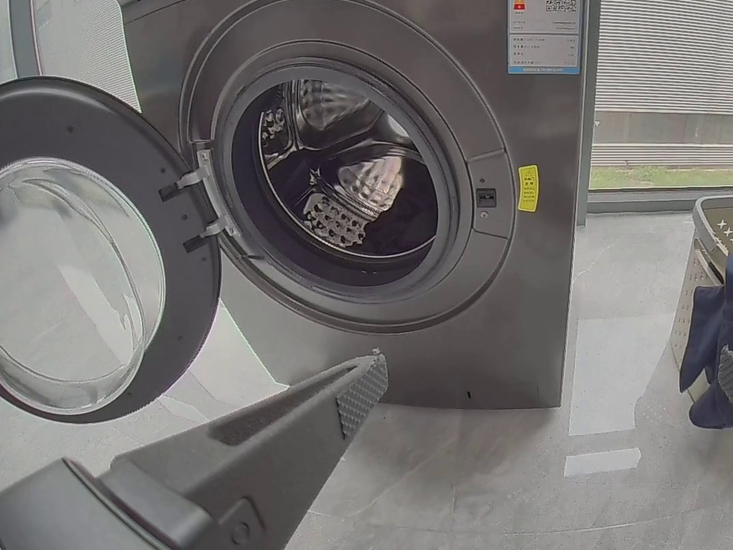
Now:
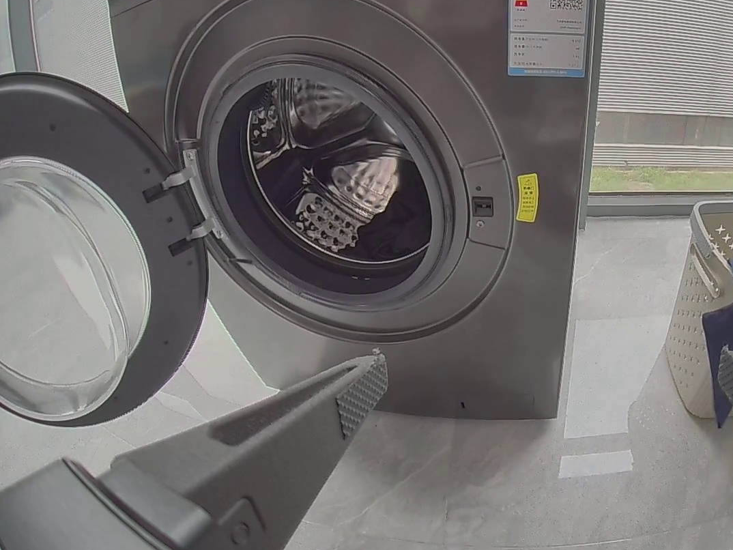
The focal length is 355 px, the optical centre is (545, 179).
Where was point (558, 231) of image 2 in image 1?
[558, 222]
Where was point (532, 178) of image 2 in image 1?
[532, 169]
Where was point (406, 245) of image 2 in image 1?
[413, 239]
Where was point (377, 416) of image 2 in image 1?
[384, 409]
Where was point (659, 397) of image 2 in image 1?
[661, 387]
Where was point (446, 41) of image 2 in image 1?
[449, 43]
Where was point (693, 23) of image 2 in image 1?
[691, 21]
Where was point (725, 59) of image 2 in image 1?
[723, 56]
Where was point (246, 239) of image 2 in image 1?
[258, 235]
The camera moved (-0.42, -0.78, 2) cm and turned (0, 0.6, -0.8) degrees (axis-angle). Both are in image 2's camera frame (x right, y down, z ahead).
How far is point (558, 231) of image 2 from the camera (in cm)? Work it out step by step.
In image 1: (558, 222)
Lens distortion: small
With the camera's turn undone = (558, 222) rotated by (0, -0.6, 0.8) degrees = (554, 222)
Disparity in y = 222 - 231 = -9 px, too small to triangulate
Estimated depth ≈ 37.2 cm
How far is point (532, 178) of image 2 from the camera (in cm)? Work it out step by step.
In image 1: (532, 169)
Lens distortion: small
With the camera's turn undone = (532, 169) rotated by (0, -0.6, 0.8) degrees = (528, 169)
Disparity in y = 169 - 178 = -9 px, too small to triangulate
Estimated depth ≈ 34.2 cm
